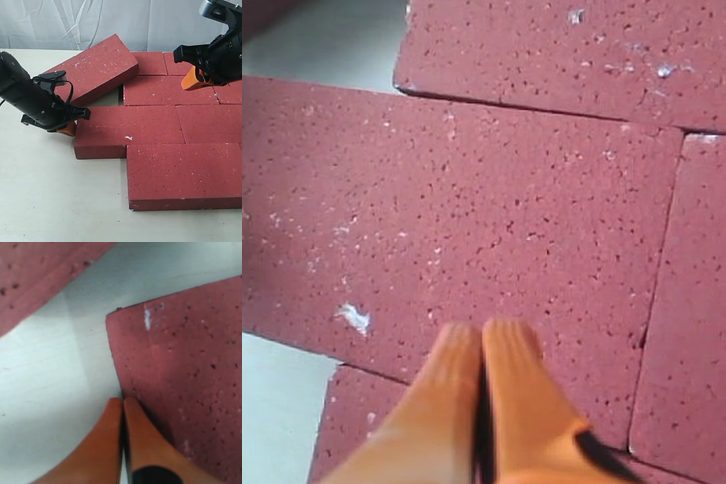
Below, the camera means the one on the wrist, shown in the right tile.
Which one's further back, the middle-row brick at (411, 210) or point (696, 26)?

the middle-row brick at (411, 210)

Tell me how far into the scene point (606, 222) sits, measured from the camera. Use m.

about 0.246 m

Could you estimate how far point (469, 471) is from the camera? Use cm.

about 7.6 cm

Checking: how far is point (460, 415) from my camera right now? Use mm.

about 86 mm

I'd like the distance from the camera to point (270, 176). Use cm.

about 30.6 cm

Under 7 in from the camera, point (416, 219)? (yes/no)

no

